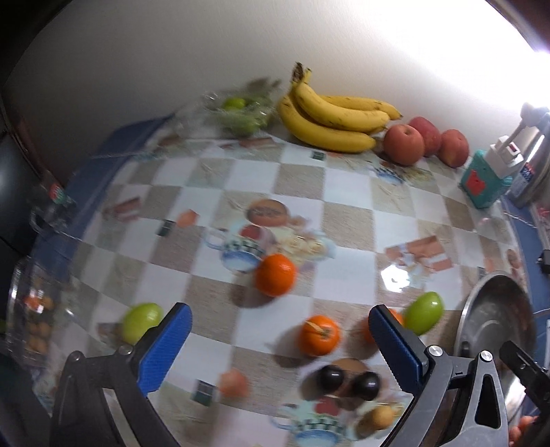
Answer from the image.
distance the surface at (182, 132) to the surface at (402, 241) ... 45.0 centimetres.
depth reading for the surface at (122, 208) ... 28.5 centimetres.
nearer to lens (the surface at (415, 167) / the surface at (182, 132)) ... The surface at (415, 167).
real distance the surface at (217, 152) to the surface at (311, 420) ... 38.5 centimetres.
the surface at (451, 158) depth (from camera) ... 30.0 centimetres.
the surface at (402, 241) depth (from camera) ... 22.8 centimetres.
